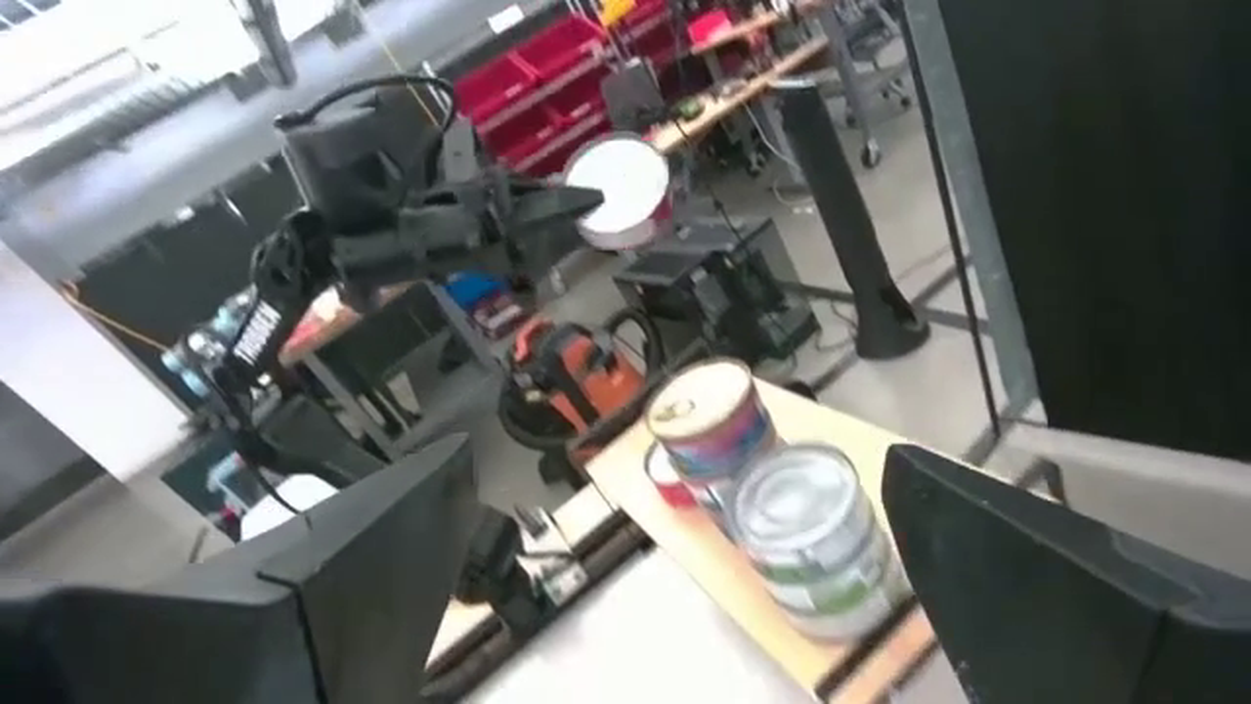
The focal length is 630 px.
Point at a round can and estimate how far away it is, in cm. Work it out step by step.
Pixel: (710, 423)
Endpoints: (661, 443), (759, 403)
Size in pixels = sqrt((759 - 661)^2 + (443 - 403)^2) = 106 px
True size: about 7.5 cm
Distance from the camera = focal length * true size / size in pixels = 630 * 7.5 / 106 = 44.6 cm
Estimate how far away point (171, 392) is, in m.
4.488
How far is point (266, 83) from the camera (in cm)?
417.3
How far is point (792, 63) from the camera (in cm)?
341.6
